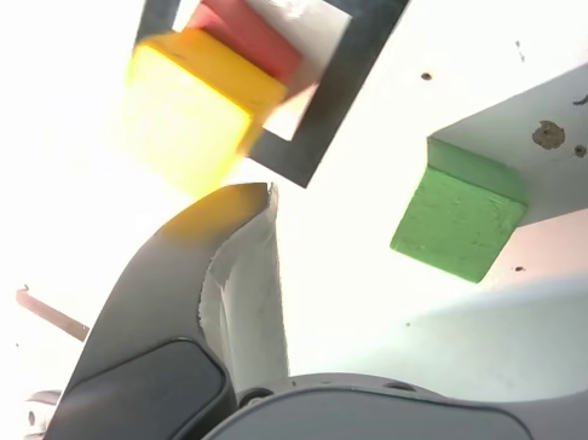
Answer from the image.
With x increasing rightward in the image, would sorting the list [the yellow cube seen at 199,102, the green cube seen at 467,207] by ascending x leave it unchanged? yes
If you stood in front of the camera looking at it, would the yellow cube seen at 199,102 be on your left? no
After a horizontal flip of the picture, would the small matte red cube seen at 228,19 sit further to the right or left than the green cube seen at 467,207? right
